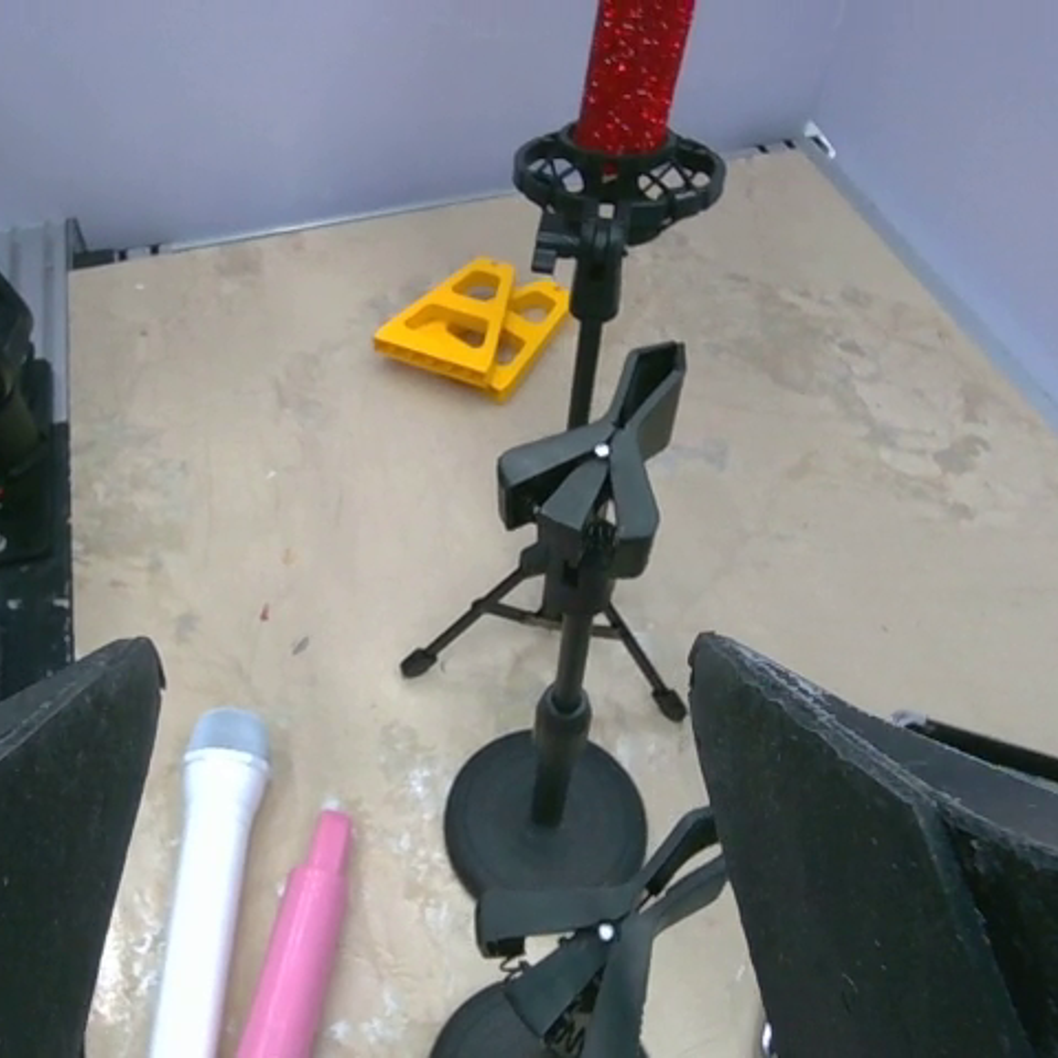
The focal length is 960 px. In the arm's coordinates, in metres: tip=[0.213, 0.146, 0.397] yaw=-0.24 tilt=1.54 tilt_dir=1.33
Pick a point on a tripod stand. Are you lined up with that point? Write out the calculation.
Tripod stand: at (613, 199)
Where the gripper would land, going straight down: below the picture
Offset right in the picture ≈ 0.079 m
Offset up in the picture ≈ 0.290 m
Picture right, in the arm's axes = (cos(yaw), sin(yaw)) = (cos(-0.24), sin(-0.24)) = (0.971, -0.238)
Picture up, in the arm's axes = (-sin(yaw), cos(yaw)) = (0.238, 0.971)
Move = offset right * picture right + offset up * picture up = 0.079 * (0.971, -0.238) + 0.290 * (0.238, 0.971) = (0.146, 0.263) m
Goal = tip + move = (0.213, 0.146) + (0.146, 0.263) = (0.359, 0.409) m
Length of the move = sqrt(0.146^2 + 0.263^2) = 0.301 m
Lined up (within 0.02 m)? 0.301 >= 0.02, so no
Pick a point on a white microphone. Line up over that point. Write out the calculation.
White microphone: at (225, 761)
Where the gripper would land, going straight down: below the picture
Offset right in the picture ≈ -0.111 m
Offset up in the picture ≈ 0.171 m
Picture right, in the arm's axes = (cos(yaw), sin(yaw)) = (cos(-0.24), sin(-0.24)) = (0.971, -0.238)
Picture up, in the arm's axes = (-sin(yaw), cos(yaw)) = (0.238, 0.971)
Move = offset right * picture right + offset up * picture up = -0.111 * (0.971, -0.238) + 0.171 * (0.238, 0.971) = (-0.067, 0.192) m
Goal = tip + move = (0.213, 0.146) + (-0.067, 0.192) = (0.146, 0.338) m
Length of the move = sqrt((-0.067)^2 + 0.192^2) = 0.203 m
Lined up before the move (within 0.02 m)? 0.203 >= 0.02, so no
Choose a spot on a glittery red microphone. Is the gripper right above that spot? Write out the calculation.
Glittery red microphone: at (640, 115)
Where the gripper would land, going straight down: below the picture
Offset right in the picture ≈ 0.091 m
Offset up in the picture ≈ 0.322 m
Picture right, in the arm's axes = (cos(yaw), sin(yaw)) = (cos(-0.24), sin(-0.24)) = (0.971, -0.238)
Picture up, in the arm's axes = (-sin(yaw), cos(yaw)) = (0.238, 0.971)
Move = offset right * picture right + offset up * picture up = 0.091 * (0.971, -0.238) + 0.322 * (0.238, 0.971) = (0.165, 0.291) m
Goal = tip + move = (0.213, 0.146) + (0.165, 0.291) = (0.378, 0.437) m
Length of the move = sqrt(0.165^2 + 0.291^2) = 0.335 m
Lined up (within 0.02 m)? 0.335 >= 0.02, so no
